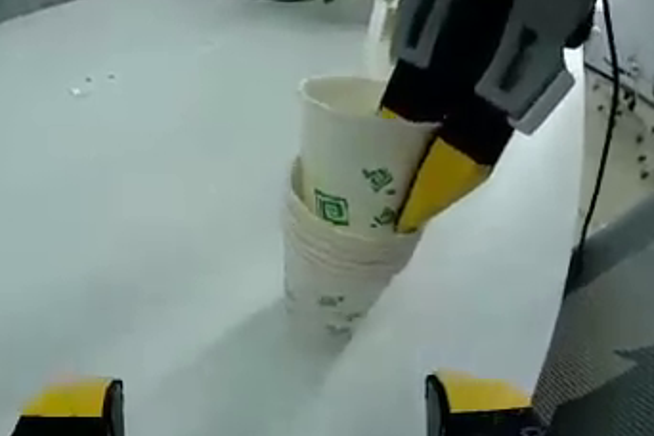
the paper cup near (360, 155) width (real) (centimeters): 5.8
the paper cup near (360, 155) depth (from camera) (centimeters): 17.5
